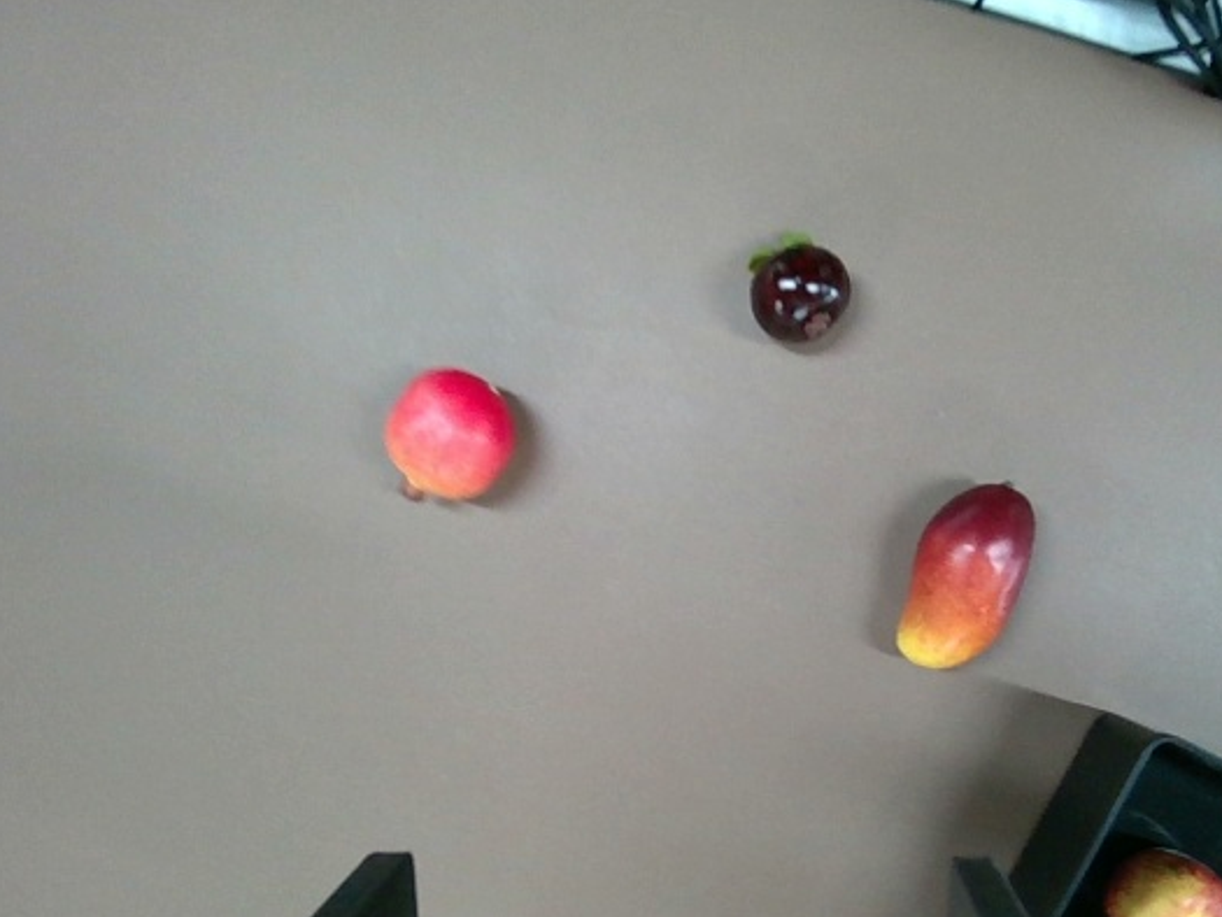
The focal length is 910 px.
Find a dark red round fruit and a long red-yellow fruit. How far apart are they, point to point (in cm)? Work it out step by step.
Dark red round fruit: pixel (801, 287), depth ≈ 53.4 cm
Long red-yellow fruit: pixel (971, 564), depth ≈ 53.6 cm
Gap in the image plane ≈ 19.3 cm
Depth gap = 53.6 - 53.4 = 0.2 cm
Total distance = sqrt(gap in the image plane^2 + depth gap^2) = sqrt(19.3^2 + 0.2^2) = 19.3 cm
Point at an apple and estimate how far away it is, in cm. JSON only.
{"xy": [1174, 913], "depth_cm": 52.9}
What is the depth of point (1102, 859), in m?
0.597
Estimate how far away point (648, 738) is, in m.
0.612
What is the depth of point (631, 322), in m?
0.592
